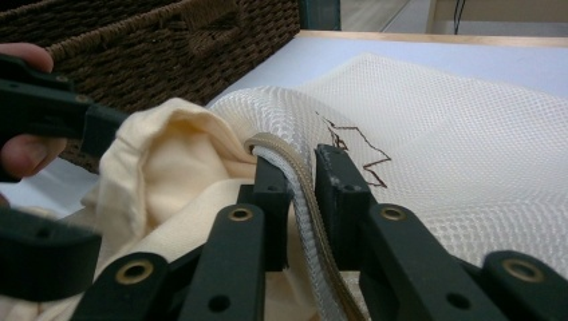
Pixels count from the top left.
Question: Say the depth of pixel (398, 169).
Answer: about 231 mm

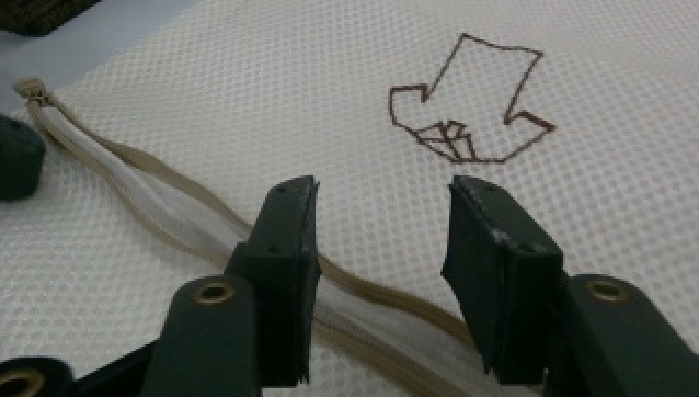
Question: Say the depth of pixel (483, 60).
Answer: about 192 mm

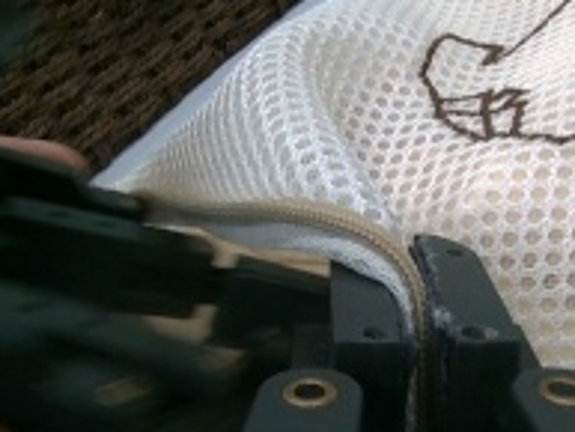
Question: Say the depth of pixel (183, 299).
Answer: about 139 mm

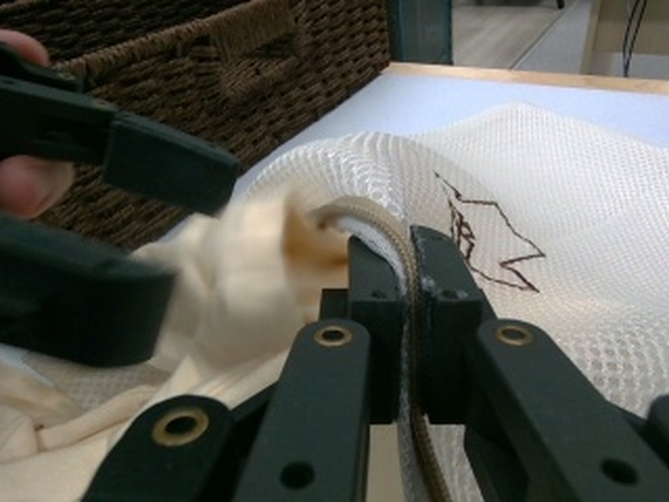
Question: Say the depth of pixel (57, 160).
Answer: about 144 mm

